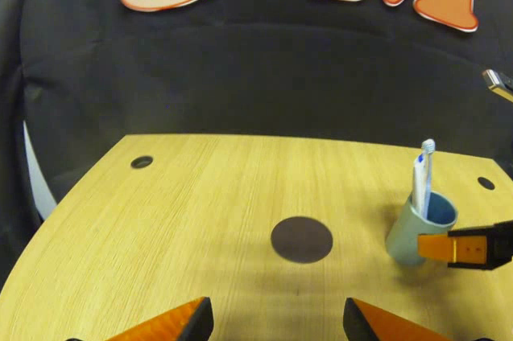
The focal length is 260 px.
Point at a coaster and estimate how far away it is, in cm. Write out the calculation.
Location: (301, 239)
Endpoints: (270, 240), (333, 240)
Size in the image = 333 - 270 = 63 px
Real size ≈ 8.2 cm
Depth = focal length × real size / size in the image = 260 × 8.2 / 63 = 33.8 cm
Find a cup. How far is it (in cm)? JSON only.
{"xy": [420, 227], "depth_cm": 26.0}
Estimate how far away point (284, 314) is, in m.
0.242
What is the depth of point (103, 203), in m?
0.371
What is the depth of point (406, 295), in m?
0.260
